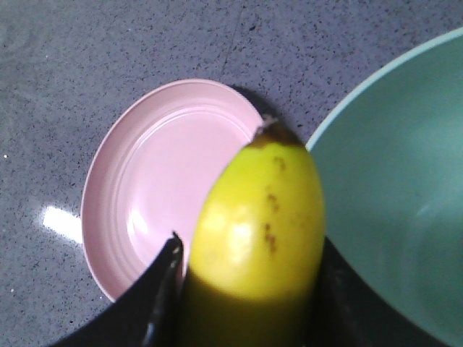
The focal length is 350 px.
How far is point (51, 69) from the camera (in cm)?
47.5
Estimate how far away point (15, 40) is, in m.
0.554
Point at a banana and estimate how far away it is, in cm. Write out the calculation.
Position in the image: (259, 236)
Edge pixels: (196, 227), (321, 252)
Size in the image = √((321 - 196)² + (252 - 227)²) = 127 px
Physical size ≈ 3.3 cm
Depth = focal length × physical size / size in the image = 350 × 3.3 / 127 = 9.1 cm
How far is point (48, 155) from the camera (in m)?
0.419
